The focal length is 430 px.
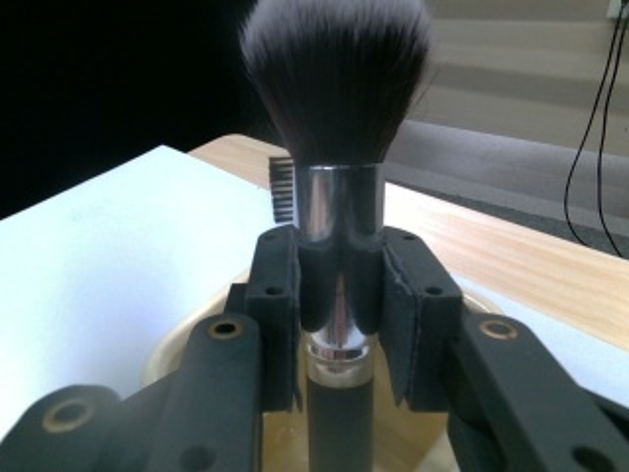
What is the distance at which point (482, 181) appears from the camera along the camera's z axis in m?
1.468

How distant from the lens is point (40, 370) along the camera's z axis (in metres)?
0.259

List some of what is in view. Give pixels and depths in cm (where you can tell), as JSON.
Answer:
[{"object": "makeup brush", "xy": [337, 118], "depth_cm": 6.8}, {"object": "cup", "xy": [177, 356]}]

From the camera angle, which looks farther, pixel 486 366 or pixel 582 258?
pixel 582 258

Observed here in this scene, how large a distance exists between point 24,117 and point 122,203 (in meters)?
0.436

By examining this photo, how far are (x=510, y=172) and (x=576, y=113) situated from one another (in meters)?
0.265

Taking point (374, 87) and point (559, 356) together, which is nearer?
point (374, 87)

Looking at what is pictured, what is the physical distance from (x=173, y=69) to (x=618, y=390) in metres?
0.880

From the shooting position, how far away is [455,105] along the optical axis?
1.372m

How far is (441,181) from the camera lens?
1.584 metres

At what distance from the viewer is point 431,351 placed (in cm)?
7.6

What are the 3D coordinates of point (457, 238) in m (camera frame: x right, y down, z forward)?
(0.113, 0.002, 0.343)

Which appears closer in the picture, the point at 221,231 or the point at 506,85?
the point at 221,231

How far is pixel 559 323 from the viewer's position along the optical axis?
0.791 ft

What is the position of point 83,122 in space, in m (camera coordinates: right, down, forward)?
(-0.424, -0.208, 0.764)

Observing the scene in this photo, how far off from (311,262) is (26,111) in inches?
31.75

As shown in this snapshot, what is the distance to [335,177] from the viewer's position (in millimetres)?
72

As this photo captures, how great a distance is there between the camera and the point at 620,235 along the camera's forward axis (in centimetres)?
126.7
